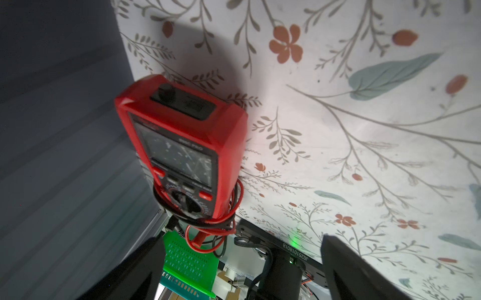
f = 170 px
do i go right to grab the red-cased multimeter?
Nope.

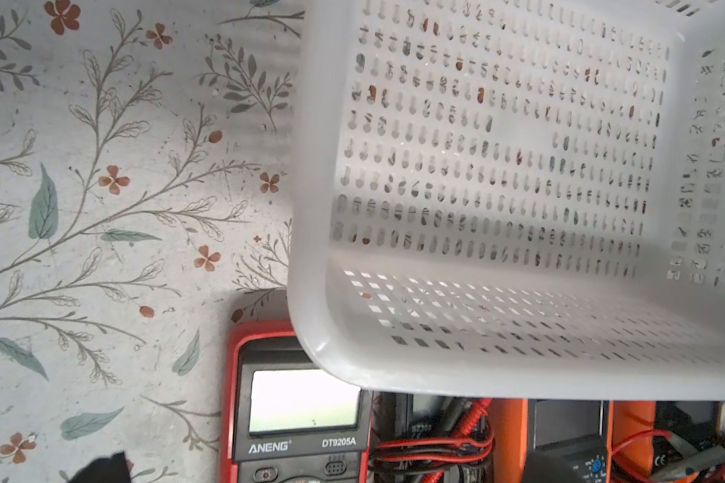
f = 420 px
do i go right to grab the red-cased multimeter @ 297,418?
Nope.

